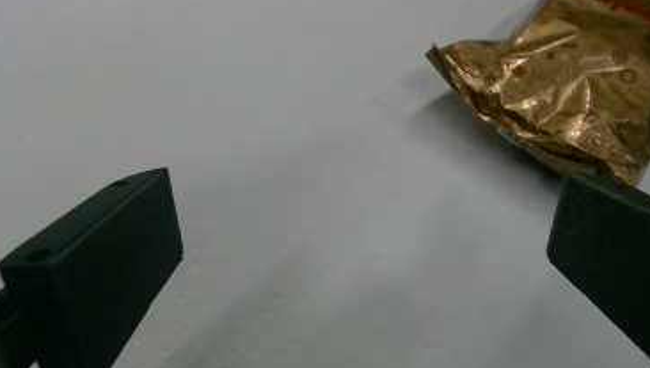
1. i need the depth for the bag seen at 574,86
(in inches) No need to be exact. Number only.
6
2. nearer the camera? the point at 112,100 or the point at 567,96
point at 567,96
3. Give me the depth of the point at 537,306. (in inches) No need to be exact. Number only.
5
4. farther from camera: the point at 404,125 or the point at 402,256?
point at 404,125
5. I want to know how far the point at 288,281 is from the camera. (in inches) No need to be exact. Number only.
5
